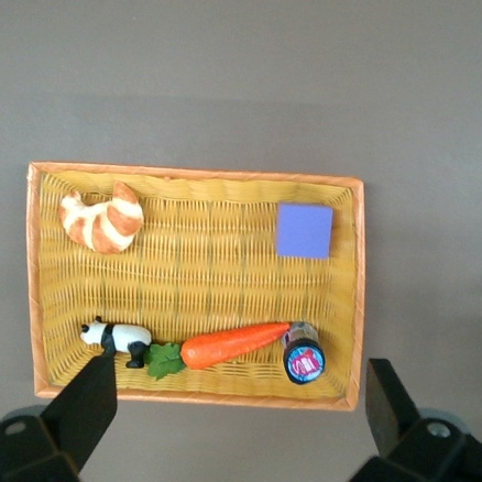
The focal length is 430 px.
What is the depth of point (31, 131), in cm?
55.2
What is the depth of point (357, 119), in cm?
56.0
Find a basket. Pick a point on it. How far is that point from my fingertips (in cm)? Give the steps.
Where the fingertips would meet: pixel (240, 383), depth ≈ 16.4 cm
Basket: pixel (201, 270), depth ≈ 56.3 cm
Forward = object depth - fingertip depth = 56.3 - 16.4 = 39.9 cm
Right of the fingertips ≈ -7.6 cm
Down from the fingertips ≈ 0.0 cm
Total distance = √(forward² + right² + down²) = √(39.9² + (-7.6)² + 0.0²) = 40.6 cm
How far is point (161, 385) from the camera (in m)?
0.525
